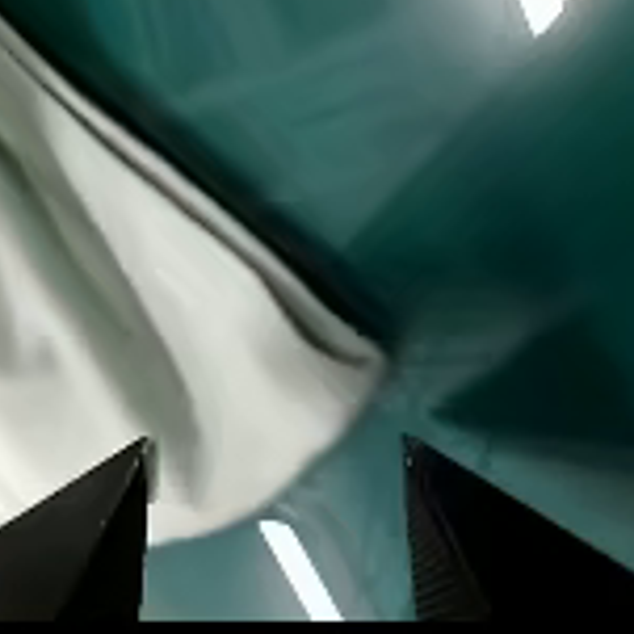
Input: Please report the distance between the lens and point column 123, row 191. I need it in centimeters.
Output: Somewhere near 17.0 centimeters.
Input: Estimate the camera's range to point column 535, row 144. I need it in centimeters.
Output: Roughly 12.8 centimeters.
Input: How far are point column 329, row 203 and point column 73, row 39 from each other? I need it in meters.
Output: 0.052 meters or so.
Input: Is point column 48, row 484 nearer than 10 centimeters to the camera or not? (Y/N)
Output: N.
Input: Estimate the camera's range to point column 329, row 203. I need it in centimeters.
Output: Estimated at 15.1 centimeters.
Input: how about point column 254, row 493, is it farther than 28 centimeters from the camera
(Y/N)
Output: N.
